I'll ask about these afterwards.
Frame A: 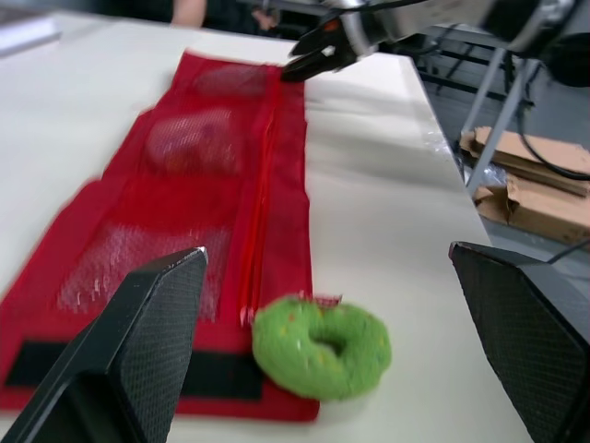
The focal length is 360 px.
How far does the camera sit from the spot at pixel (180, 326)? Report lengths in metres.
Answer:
0.079
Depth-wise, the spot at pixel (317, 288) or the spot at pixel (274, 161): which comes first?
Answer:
spot at pixel (317, 288)
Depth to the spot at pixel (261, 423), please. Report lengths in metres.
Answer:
0.172
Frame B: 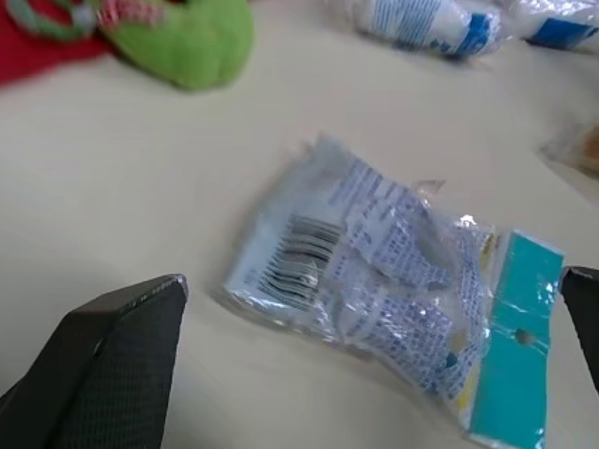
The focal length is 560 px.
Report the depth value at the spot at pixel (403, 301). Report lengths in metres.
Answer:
0.154
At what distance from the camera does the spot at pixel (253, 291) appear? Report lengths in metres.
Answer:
0.142
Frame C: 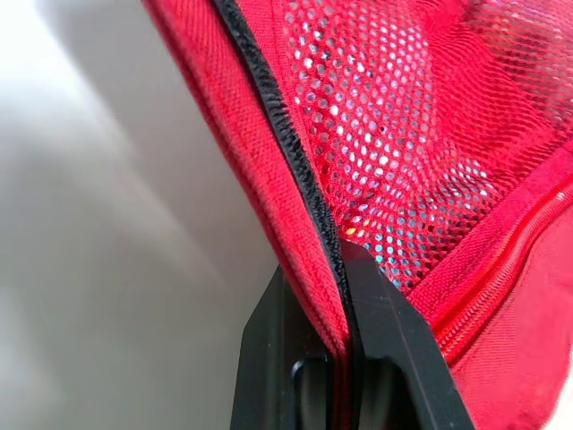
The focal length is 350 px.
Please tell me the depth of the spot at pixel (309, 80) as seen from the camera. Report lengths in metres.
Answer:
0.090
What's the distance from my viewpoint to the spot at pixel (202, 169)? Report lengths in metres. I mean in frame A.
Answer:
0.300
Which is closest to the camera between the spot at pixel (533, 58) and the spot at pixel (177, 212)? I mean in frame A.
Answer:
spot at pixel (177, 212)
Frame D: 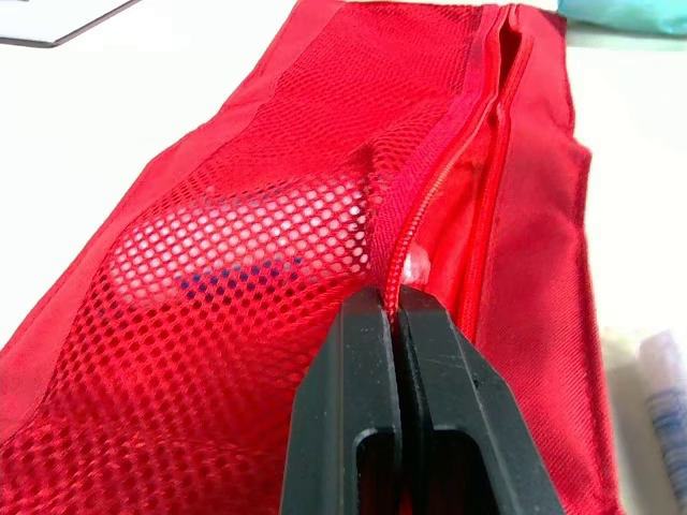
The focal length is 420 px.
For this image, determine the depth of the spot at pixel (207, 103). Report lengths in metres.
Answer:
0.258
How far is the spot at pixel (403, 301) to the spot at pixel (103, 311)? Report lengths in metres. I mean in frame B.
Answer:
0.096
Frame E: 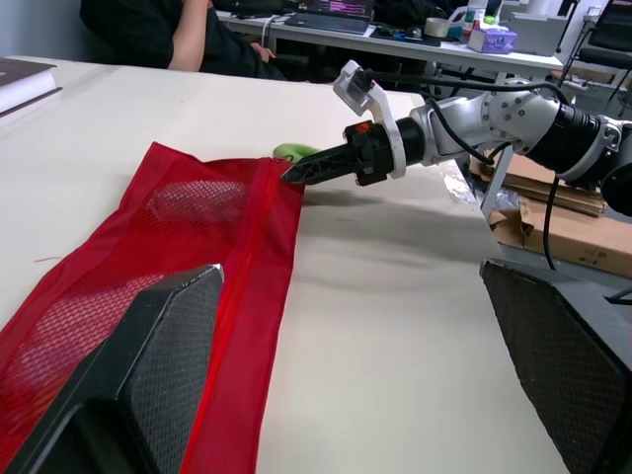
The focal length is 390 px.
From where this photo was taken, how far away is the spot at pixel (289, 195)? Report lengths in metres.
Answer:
0.387
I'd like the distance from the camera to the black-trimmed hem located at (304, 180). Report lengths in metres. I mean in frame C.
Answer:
0.064
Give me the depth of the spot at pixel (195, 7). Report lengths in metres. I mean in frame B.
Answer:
0.190
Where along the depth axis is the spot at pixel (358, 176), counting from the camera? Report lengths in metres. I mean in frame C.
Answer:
0.097
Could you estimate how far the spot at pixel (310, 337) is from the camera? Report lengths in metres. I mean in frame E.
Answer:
0.269
